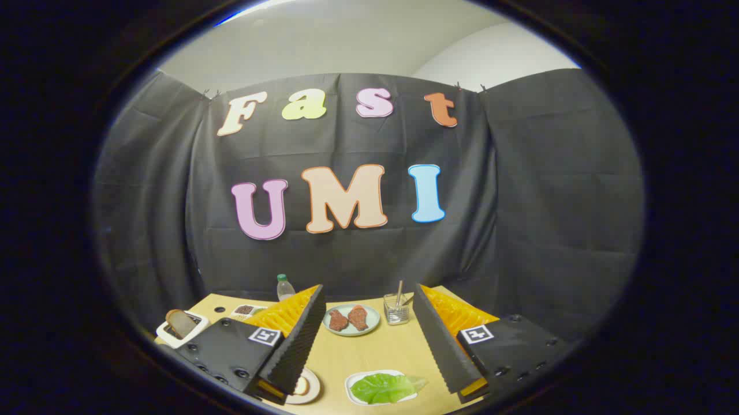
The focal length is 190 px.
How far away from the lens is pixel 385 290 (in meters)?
0.88

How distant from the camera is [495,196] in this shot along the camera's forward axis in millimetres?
906

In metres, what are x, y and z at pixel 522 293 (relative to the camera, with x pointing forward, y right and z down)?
(0.690, 0.790, 0.478)

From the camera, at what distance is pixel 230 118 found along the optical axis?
69.8 cm

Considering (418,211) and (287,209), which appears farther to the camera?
(418,211)

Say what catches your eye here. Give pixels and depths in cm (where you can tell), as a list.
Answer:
- small plate (306, 387)
- bottle (284, 287): 52.6 cm
- pale green plate (351, 320): 57.2 cm
- leafy greens (382, 388)
- small dish (245, 310): 53.0 cm
- white toaster (180, 331)

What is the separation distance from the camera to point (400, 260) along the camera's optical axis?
2.896 ft

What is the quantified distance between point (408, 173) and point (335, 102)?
22.47 inches

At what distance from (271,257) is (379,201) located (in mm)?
591

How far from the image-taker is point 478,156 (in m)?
0.87

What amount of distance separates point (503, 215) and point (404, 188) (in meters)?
0.60

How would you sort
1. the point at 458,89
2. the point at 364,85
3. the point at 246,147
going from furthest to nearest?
the point at 458,89
the point at 364,85
the point at 246,147

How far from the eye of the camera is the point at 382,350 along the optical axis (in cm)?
41.7

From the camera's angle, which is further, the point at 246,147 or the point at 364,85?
the point at 364,85

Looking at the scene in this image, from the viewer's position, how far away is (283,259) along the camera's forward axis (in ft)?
2.60

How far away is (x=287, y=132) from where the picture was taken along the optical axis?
76.9 centimetres

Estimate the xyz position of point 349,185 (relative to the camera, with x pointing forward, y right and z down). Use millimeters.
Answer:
(830, -109, -149)

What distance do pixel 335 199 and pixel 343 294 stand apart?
0.52 meters
